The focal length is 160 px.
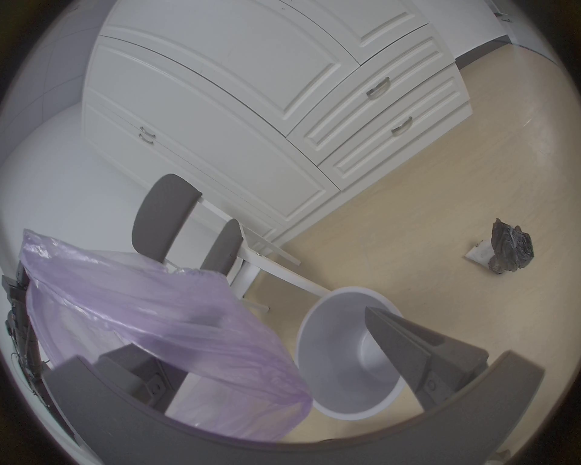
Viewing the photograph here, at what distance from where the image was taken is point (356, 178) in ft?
2.272

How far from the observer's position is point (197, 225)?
1124 mm

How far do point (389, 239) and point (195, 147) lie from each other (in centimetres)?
91.6

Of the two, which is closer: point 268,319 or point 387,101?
point 387,101

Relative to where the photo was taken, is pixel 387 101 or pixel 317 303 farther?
pixel 387 101

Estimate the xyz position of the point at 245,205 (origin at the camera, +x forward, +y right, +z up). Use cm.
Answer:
(86.5, -25.8, 15.8)

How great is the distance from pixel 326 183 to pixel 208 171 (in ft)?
1.951

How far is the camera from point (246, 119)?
20.91 inches

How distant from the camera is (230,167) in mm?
698

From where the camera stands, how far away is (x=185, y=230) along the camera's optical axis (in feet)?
3.566

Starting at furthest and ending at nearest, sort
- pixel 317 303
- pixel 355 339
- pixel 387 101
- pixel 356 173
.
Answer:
pixel 356 173
pixel 387 101
pixel 355 339
pixel 317 303

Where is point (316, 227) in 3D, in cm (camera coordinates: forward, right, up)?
(91.0, 14.7, 3.4)

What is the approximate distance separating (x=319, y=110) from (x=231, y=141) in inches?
15.20

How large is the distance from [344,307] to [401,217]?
405 millimetres

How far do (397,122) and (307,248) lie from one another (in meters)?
0.742

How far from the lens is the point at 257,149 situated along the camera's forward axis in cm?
62.7

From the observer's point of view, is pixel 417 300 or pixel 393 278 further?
pixel 393 278

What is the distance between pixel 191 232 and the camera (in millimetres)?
1111

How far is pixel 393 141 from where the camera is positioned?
533mm

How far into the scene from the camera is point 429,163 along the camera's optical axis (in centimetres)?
48.2

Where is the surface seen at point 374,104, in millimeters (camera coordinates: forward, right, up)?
(438, 310, 474)

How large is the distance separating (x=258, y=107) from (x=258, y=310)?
104.7 cm

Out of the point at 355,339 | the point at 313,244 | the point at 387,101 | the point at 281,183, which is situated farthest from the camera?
the point at 313,244
